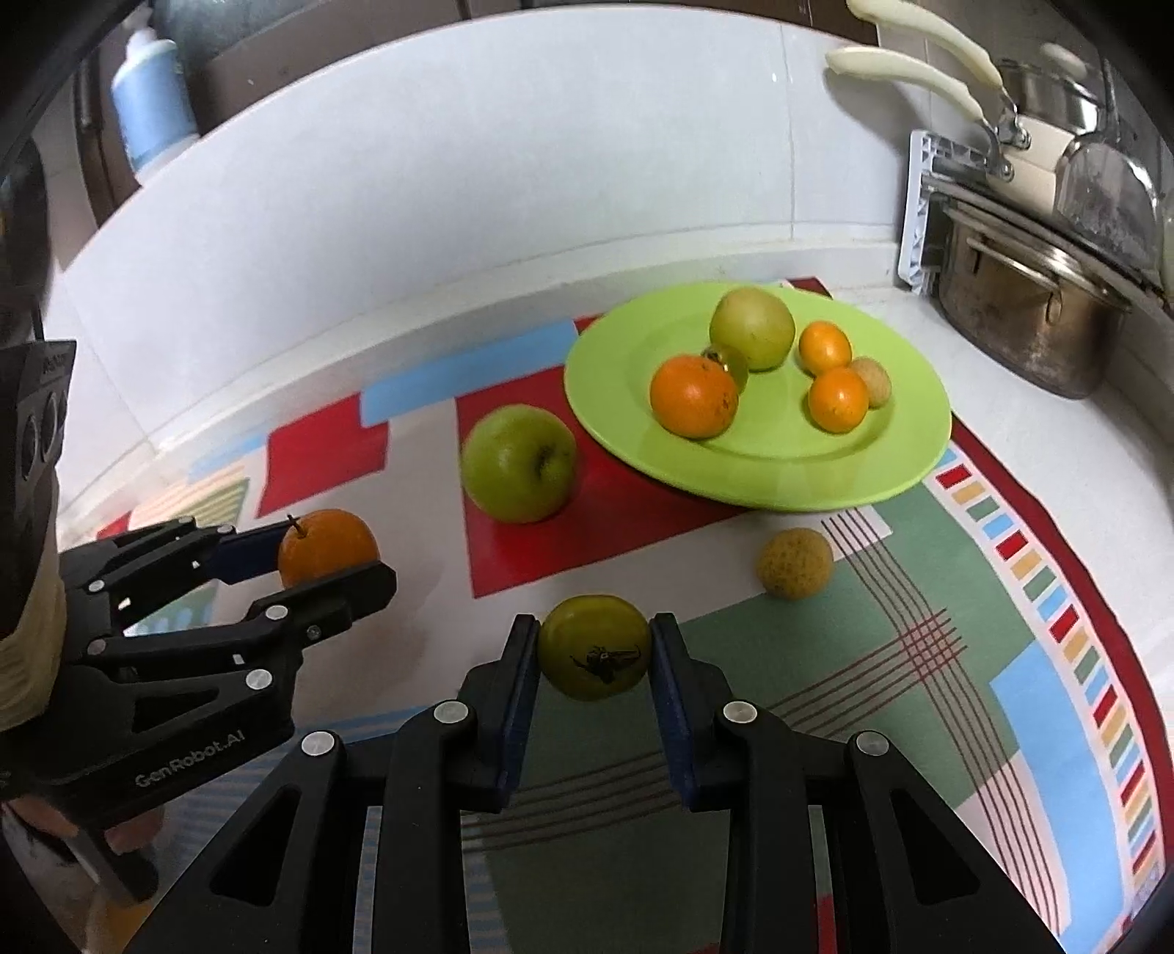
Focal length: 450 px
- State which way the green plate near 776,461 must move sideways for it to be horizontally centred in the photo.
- Left
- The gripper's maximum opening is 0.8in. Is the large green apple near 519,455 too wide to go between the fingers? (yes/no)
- Yes
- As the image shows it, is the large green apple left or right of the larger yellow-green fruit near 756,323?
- Left
